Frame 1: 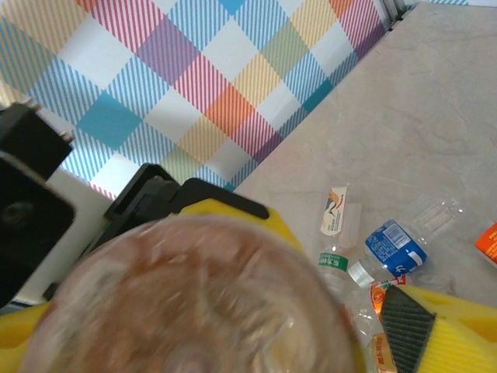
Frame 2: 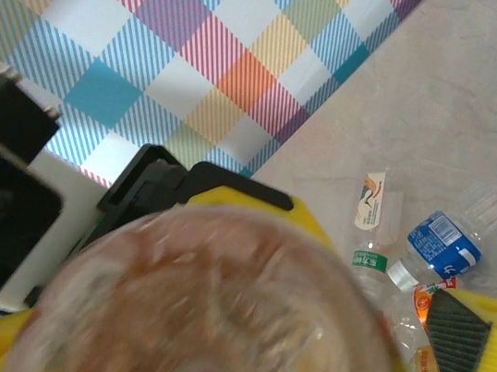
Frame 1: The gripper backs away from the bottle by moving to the left.
